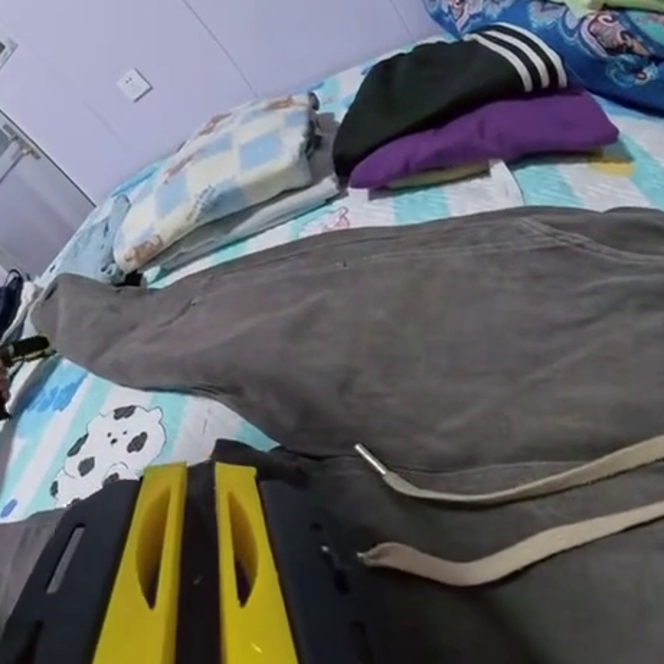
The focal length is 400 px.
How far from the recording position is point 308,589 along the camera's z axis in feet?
0.227

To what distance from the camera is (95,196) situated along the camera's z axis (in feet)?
5.022

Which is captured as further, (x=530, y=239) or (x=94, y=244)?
(x=94, y=244)

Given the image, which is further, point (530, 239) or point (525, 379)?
point (530, 239)

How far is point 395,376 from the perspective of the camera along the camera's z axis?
261 millimetres

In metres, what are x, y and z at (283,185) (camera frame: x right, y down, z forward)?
(-0.052, -0.187, 0.518)

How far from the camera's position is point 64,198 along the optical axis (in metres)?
1.524

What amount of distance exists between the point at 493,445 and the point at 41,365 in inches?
29.90

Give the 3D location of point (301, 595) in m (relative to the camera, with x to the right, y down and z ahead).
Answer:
(-0.003, 0.050, 0.068)

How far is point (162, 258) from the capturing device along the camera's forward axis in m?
0.588

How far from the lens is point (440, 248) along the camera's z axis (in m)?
0.338

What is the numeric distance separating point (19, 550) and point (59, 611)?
0.384 m

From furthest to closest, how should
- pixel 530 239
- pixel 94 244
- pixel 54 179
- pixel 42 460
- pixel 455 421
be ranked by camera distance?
pixel 54 179
pixel 94 244
pixel 42 460
pixel 530 239
pixel 455 421

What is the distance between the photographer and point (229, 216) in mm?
550

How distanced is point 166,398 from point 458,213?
0.346 m

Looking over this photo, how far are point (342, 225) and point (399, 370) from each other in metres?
0.260

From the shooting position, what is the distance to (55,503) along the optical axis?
13.10 inches

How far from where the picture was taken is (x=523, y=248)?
0.990 ft

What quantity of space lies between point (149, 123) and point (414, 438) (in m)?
1.522

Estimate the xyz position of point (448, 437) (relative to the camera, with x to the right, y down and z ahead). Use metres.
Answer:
(0.065, 0.053, 0.220)

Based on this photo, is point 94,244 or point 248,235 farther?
point 94,244

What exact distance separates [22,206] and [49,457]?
1.710 m

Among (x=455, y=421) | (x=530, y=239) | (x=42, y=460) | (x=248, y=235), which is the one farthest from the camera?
(x=248, y=235)
